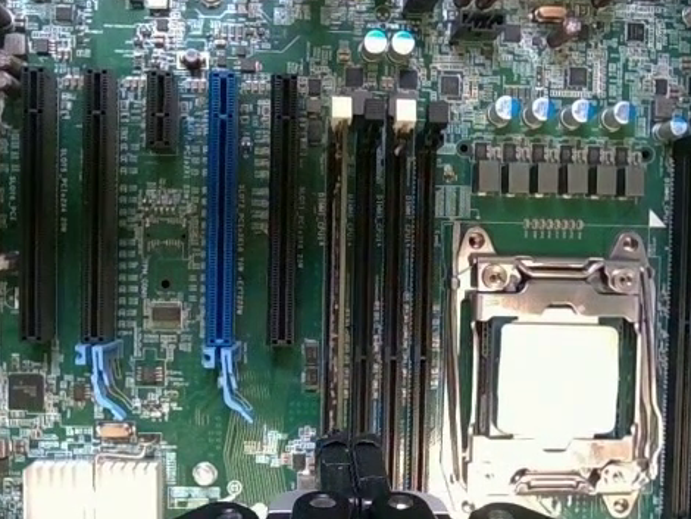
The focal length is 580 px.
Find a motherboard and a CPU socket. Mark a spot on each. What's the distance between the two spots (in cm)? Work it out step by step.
Motherboard: at (235, 209), depth: about 19.7 cm
CPU socket: at (549, 349), depth: about 19.8 cm
Offset across the image: about 11.7 cm
Depth offset = 19.8 - 19.7 = 0.1 cm
Distance = sqrt(offset across the image^2 + depth offset^2) = sqrt(11.7^2 + 0.1^2) = 11.7 cm
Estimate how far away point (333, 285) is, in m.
0.200
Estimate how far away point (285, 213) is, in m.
0.193
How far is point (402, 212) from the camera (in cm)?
19.7
